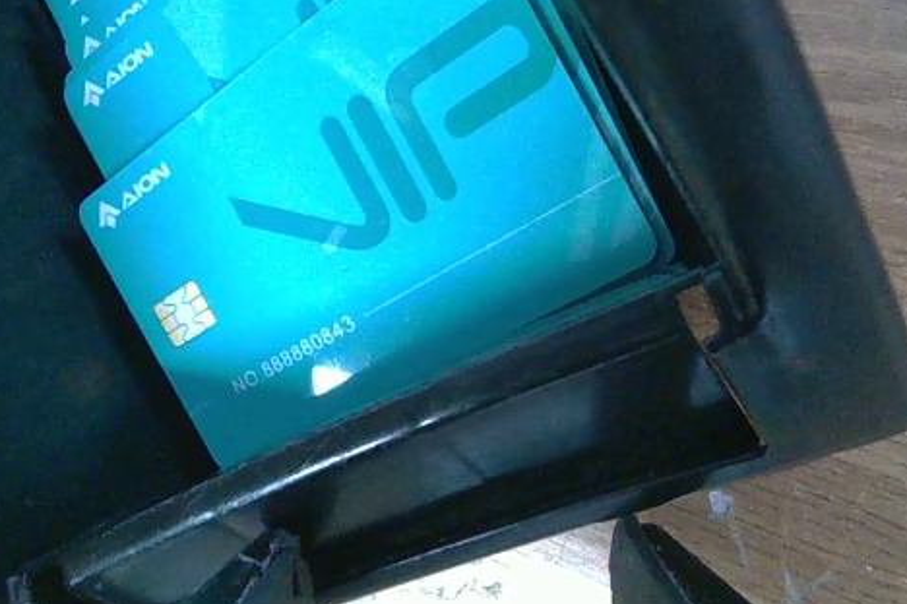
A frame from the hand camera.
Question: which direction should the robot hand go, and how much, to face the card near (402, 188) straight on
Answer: Left by 0.9 centimeters / up by 3.9 centimeters.

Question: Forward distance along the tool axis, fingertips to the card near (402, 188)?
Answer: About 3.6 centimeters.

